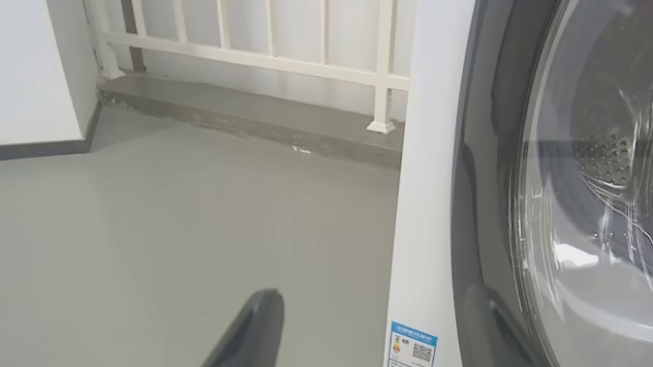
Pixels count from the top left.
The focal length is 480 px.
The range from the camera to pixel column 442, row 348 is 24.3 inches.
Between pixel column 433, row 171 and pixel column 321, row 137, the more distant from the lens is pixel column 321, row 137.
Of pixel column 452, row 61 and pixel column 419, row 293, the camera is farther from pixel column 419, row 293.
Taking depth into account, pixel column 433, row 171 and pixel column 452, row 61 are 4.9 inches apart.
